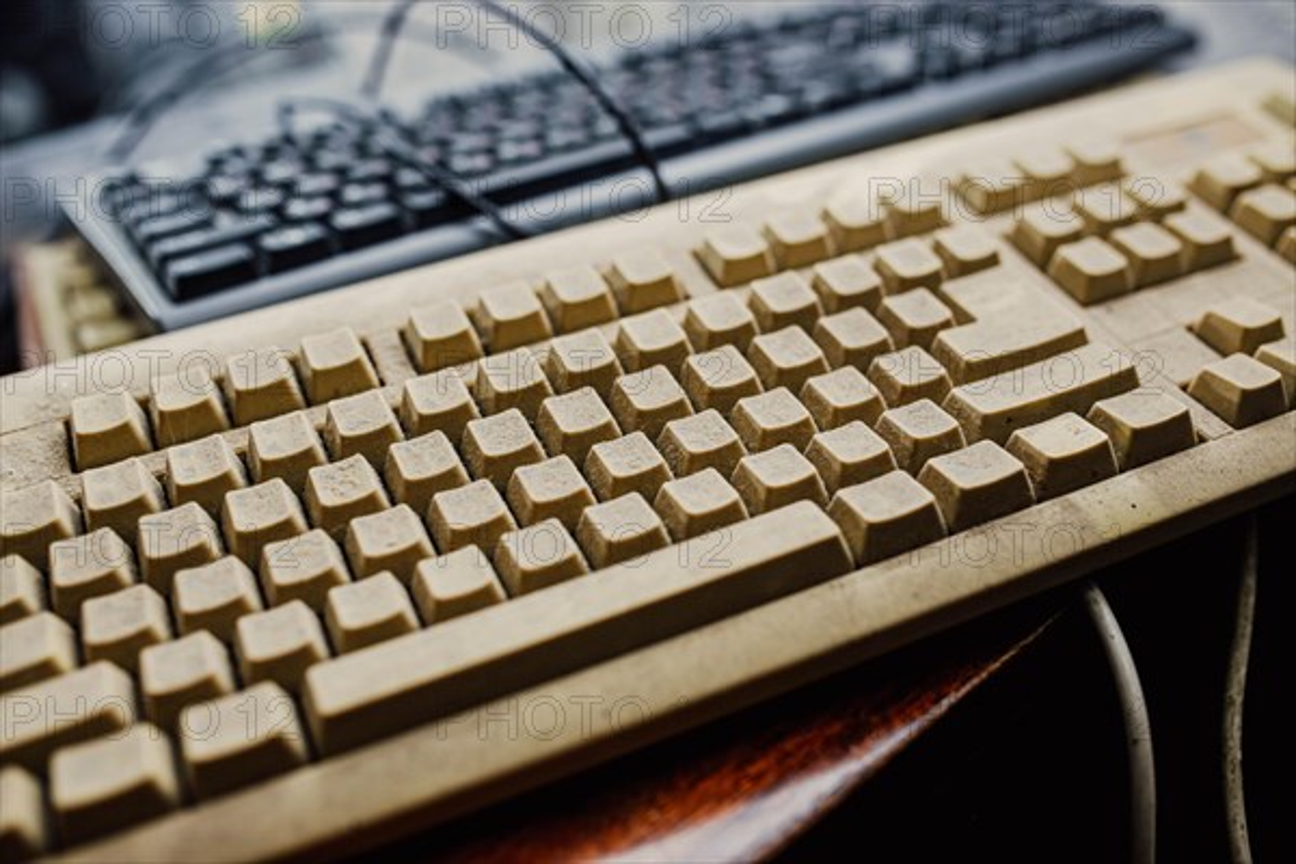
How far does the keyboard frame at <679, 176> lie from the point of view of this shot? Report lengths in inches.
26.8 inches.
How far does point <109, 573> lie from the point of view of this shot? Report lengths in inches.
20.0 inches.
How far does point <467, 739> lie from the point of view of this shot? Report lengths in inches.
19.2 inches.
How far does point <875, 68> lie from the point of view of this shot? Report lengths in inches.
29.2 inches.
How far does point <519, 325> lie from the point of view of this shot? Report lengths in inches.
22.9 inches.
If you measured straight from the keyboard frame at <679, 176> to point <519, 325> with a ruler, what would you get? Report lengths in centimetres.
Straight line: 12.7 centimetres.
